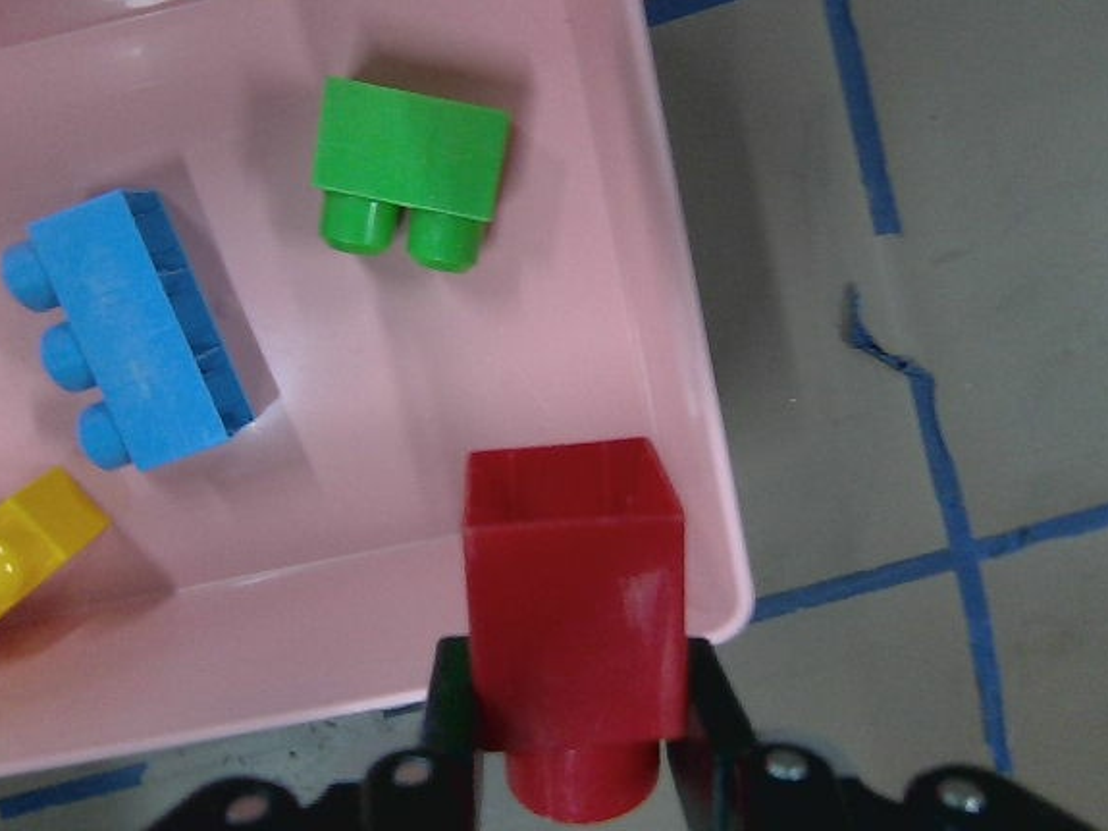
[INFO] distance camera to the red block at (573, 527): 12.4 centimeters
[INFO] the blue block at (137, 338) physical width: 5.9 centimeters
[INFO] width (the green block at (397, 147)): 6.1 centimeters
